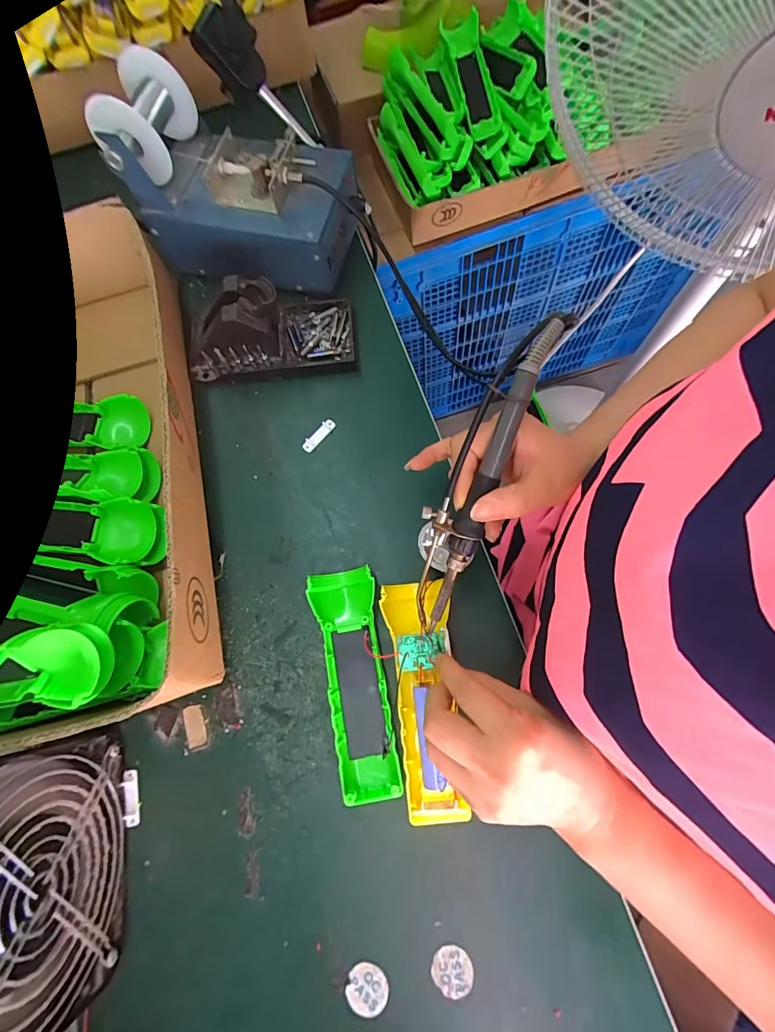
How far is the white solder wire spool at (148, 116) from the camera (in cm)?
36.7
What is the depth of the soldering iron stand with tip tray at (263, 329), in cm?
38.8
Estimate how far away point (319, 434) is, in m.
0.39
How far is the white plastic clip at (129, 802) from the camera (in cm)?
31.4
